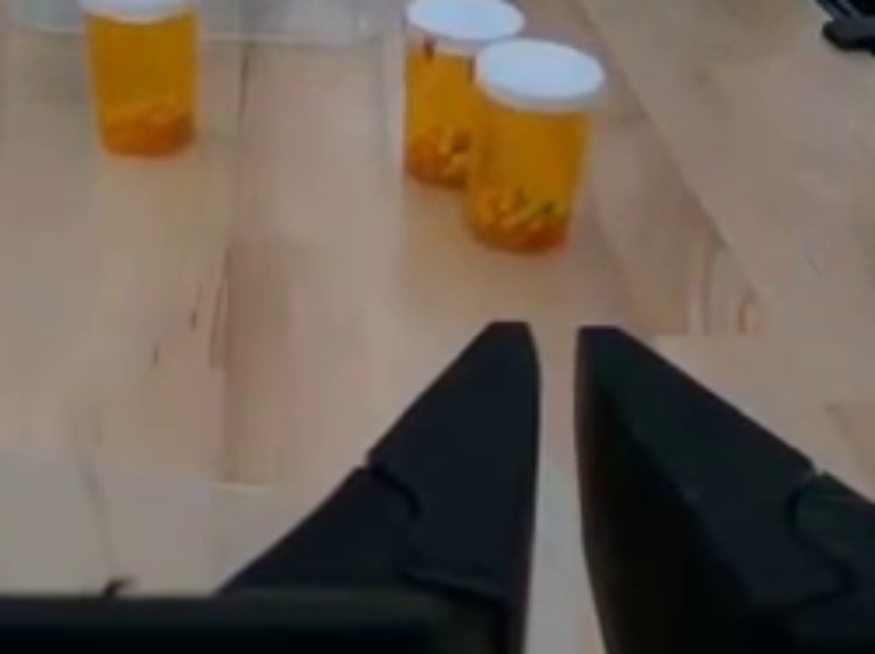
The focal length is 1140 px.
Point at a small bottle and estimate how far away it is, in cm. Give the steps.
Location: (540, 78)
Opposite edges: (526, 251), (543, 42)
Size in pixels = √((543 - 526)² + (251 - 42)²) = 210 px
Physical size ≈ 7.7 cm
Distance from the camera = focal length · physical size / size in pixels = 1140 · 7.7 / 210 = 41.8 cm
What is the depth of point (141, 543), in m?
0.29
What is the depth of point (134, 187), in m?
0.44
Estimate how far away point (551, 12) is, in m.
0.63
